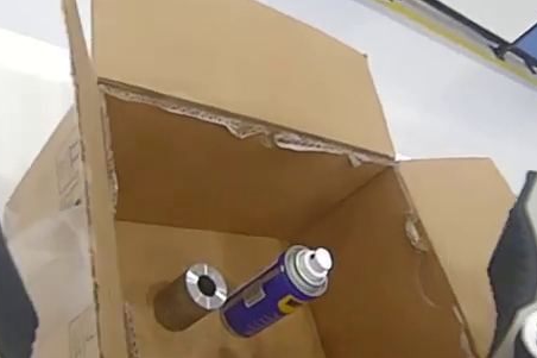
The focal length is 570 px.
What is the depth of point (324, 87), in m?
0.50
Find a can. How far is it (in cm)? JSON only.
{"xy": [296, 280], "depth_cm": 43.6}
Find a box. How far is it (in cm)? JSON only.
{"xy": [222, 131], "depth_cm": 41.7}
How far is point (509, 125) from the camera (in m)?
3.26
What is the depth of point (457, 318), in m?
0.45
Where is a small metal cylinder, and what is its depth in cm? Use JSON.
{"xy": [196, 293], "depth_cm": 43.5}
